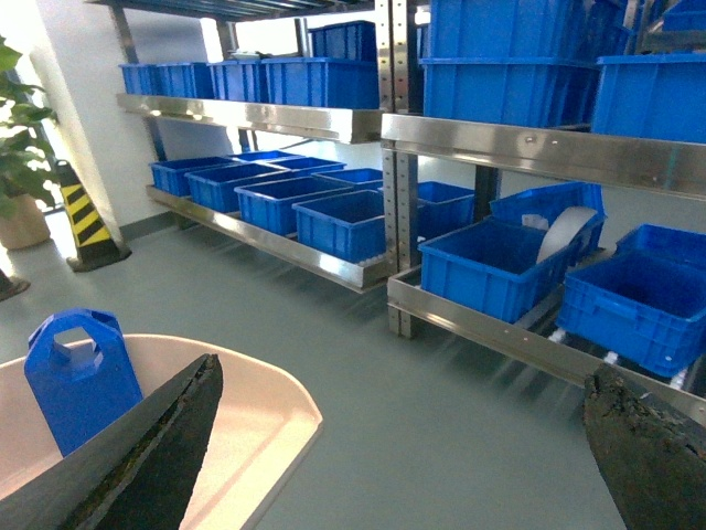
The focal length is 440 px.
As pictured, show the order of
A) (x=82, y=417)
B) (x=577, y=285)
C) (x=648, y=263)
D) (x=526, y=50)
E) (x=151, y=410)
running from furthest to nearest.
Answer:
1. (x=648, y=263)
2. (x=577, y=285)
3. (x=526, y=50)
4. (x=82, y=417)
5. (x=151, y=410)

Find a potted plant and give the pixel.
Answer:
(20, 166)

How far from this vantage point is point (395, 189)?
5.011ft

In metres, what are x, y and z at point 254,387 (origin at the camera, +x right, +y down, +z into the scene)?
(-0.067, 0.071, 0.278)

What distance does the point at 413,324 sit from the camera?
1.80 meters

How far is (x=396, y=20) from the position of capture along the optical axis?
1.26m

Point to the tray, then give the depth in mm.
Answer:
[232,420], 277 mm

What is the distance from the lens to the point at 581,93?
112.0 cm

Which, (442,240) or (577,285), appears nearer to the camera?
(577,285)

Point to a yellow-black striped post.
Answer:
[85, 220]

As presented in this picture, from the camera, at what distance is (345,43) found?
1955mm

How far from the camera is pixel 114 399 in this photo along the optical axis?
0.23m

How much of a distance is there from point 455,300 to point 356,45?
1233 mm

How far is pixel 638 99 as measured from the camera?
861 mm

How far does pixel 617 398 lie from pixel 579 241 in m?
1.67

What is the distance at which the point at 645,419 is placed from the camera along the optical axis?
81 millimetres

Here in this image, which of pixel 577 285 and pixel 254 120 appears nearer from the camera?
pixel 577 285

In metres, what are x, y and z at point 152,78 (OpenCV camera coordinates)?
(-1.087, -1.023, 2.296)

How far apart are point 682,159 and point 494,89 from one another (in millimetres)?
436

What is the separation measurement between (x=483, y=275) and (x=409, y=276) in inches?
13.95
